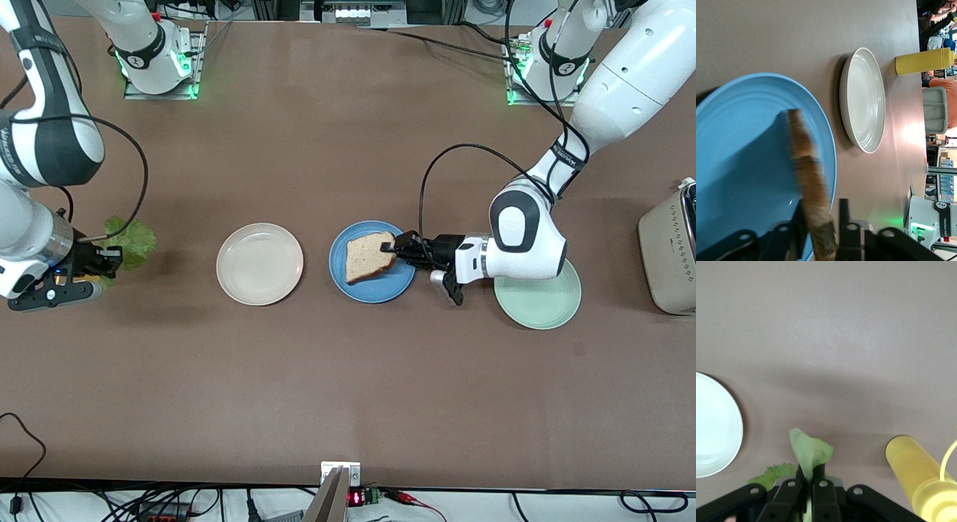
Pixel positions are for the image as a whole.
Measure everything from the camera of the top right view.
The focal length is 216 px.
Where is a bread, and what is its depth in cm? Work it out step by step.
Pixel: (807, 178)
Edge pixels: (799, 188), (823, 182)
Span in pixels = sqrt((823 - 799)**2 + (188 - 182)**2) = 25 px
Physical span ~ 1.6 cm
Distance = focal length * physical span / span in pixels = 216 * 1.6 / 25 = 13.8 cm
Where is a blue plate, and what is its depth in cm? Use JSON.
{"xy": [731, 161], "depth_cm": 17.8}
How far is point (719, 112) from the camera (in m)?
0.166
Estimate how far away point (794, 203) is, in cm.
24.4
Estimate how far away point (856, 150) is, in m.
0.428
